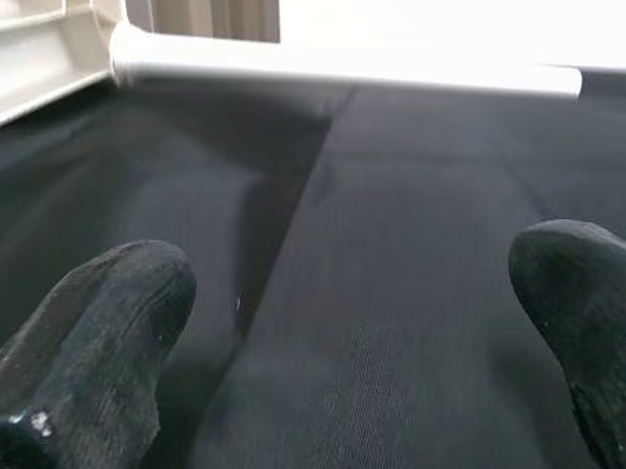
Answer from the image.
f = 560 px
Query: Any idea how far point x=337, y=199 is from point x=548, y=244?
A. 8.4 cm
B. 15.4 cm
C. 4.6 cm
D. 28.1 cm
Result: B.
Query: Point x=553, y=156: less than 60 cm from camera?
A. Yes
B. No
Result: A.
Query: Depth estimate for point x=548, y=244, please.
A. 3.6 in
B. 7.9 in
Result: A.
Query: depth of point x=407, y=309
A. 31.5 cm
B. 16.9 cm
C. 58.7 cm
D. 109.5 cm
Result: B.
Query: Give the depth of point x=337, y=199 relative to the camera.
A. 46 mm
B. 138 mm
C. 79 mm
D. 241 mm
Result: D.
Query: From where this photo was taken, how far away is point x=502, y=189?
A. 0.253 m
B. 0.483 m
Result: A.
